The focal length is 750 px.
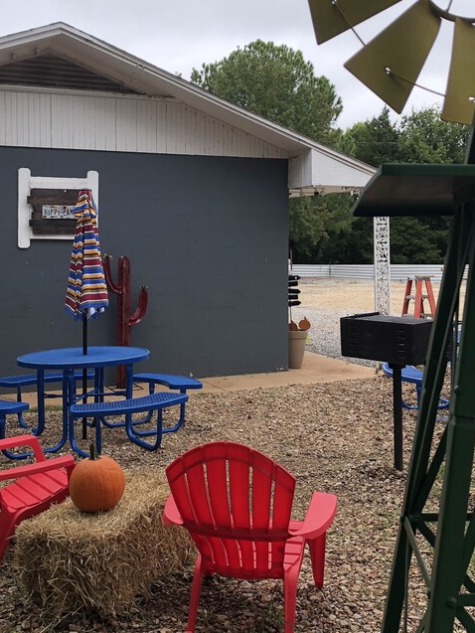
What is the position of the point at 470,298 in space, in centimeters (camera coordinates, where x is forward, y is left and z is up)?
(155, -48, 4)

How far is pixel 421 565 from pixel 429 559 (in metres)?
2.69

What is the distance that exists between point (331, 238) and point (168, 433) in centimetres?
3559

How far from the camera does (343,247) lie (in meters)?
42.2

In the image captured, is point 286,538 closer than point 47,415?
Yes

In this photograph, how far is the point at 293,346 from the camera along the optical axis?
11.1 meters

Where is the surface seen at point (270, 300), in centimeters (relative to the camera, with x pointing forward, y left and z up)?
(1063, -47, 23)

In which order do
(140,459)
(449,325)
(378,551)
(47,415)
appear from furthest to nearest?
(47,415), (140,459), (378,551), (449,325)

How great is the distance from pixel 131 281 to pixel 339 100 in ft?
110

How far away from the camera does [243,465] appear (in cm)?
340

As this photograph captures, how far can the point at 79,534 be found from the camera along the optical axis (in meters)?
3.53

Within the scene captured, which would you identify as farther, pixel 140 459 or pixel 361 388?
pixel 361 388

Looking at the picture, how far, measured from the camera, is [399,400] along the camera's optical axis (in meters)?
5.94

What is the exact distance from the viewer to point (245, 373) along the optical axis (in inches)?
417

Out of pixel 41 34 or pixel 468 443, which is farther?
pixel 41 34

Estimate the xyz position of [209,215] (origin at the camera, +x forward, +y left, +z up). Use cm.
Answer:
(1014, 39, 139)

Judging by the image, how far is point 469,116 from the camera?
2317 mm

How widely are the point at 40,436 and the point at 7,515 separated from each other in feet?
10.5

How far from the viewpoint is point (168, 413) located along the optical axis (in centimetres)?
833

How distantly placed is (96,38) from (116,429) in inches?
185

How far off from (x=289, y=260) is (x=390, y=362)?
578 cm

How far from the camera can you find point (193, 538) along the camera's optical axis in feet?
11.7

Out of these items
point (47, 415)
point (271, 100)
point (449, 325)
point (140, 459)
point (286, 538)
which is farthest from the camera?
point (271, 100)
